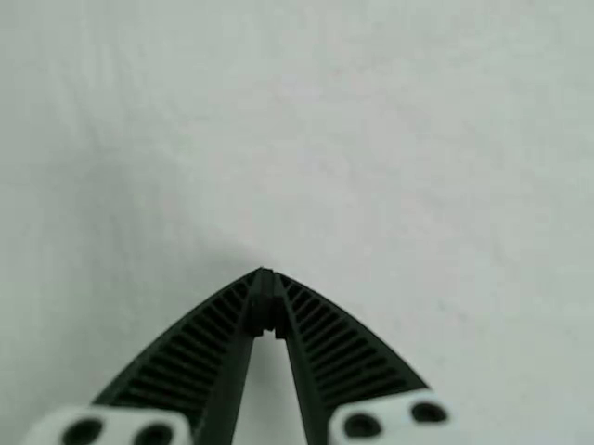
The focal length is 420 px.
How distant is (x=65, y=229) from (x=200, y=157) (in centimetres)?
6.8

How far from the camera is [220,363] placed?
0.304 feet

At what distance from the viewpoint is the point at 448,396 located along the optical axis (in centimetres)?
13.2

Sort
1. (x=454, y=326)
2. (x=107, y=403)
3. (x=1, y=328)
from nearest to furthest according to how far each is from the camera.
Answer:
(x=107, y=403), (x=454, y=326), (x=1, y=328)

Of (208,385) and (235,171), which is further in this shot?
(235,171)

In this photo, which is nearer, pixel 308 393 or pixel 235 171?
pixel 308 393

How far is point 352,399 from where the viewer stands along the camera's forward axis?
81mm

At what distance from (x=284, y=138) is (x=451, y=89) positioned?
0.060 metres

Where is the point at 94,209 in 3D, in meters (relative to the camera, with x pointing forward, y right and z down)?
(0.176, -0.084, -0.005)

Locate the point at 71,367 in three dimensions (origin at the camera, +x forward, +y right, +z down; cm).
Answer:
(17.0, -9.1, 5.9)

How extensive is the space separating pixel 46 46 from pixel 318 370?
194 mm

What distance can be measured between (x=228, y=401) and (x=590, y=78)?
142 millimetres

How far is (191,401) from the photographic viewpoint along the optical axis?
8.2 cm

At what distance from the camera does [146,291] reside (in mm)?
165

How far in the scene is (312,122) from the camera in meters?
0.154

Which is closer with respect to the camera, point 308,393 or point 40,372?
point 308,393

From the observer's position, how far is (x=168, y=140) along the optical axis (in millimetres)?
170

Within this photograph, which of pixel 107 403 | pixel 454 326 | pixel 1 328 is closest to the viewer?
pixel 107 403

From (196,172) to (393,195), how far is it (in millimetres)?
77

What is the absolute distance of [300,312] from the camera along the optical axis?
0.358ft

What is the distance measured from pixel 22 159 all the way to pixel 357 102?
0.150 meters

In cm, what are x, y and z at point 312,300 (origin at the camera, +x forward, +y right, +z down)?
(11.3, 0.4, 2.1)

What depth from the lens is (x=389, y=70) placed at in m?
0.149
